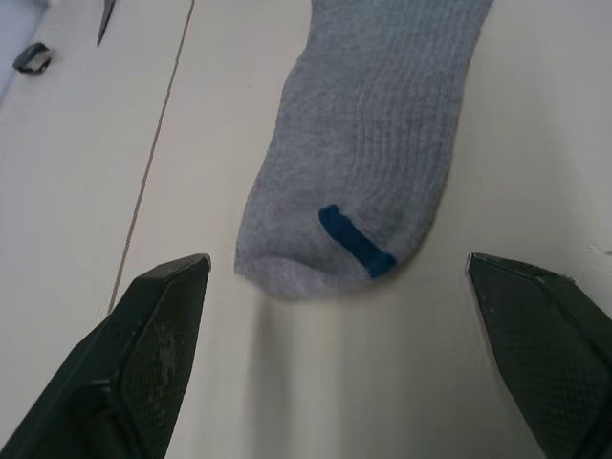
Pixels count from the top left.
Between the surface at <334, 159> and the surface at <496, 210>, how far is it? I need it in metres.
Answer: Approximately 0.058 m
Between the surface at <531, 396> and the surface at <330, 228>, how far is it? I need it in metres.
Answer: Approximately 0.072 m
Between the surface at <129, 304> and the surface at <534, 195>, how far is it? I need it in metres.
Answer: Approximately 0.103 m
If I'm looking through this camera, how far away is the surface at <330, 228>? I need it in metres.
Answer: Approximately 0.127 m
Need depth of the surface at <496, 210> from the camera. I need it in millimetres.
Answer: Approximately 106 mm
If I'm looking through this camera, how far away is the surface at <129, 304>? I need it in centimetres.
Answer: Approximately 6.8 cm
